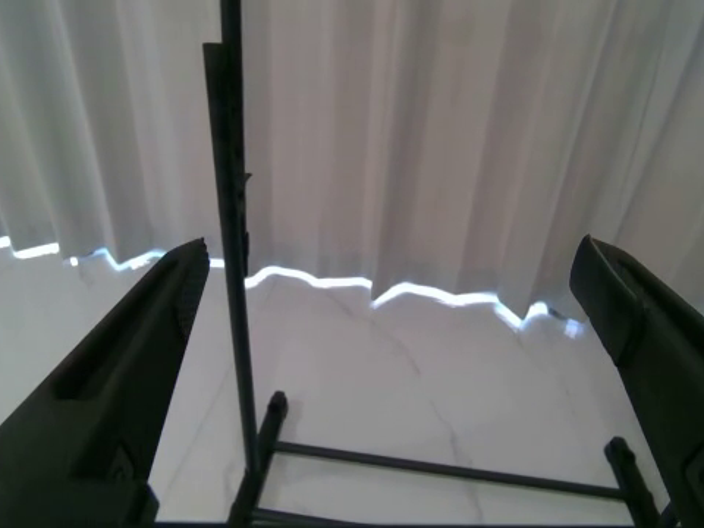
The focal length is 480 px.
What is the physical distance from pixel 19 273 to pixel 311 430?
3.364 ft

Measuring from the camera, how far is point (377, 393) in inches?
43.18

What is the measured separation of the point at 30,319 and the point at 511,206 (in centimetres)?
130.3

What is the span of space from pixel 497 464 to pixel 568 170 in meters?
0.713

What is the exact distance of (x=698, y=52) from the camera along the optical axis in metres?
1.010

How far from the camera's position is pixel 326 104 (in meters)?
1.199

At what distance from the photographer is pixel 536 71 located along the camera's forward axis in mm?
1098

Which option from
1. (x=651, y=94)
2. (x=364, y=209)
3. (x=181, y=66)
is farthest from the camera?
(x=364, y=209)

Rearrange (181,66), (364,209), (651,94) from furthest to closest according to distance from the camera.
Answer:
1. (364,209)
2. (181,66)
3. (651,94)

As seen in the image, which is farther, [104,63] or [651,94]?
[104,63]

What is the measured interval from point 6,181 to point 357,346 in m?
1.143

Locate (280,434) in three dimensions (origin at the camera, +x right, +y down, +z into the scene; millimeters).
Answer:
(-146, 355, 982)

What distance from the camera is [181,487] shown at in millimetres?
871

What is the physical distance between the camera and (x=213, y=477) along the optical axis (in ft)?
2.925

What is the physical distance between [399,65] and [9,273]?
125.2cm

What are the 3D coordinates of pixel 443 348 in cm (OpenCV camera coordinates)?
(24.2, 22.2, 124.2)

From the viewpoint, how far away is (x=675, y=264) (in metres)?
1.268

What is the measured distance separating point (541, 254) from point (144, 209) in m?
1.164

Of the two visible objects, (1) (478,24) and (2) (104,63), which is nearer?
(1) (478,24)

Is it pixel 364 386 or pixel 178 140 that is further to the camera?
pixel 178 140

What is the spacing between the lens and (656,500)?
0.883 metres

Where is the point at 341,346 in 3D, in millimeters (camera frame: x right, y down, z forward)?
(-26, 215, 1226)

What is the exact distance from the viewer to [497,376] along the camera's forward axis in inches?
46.03
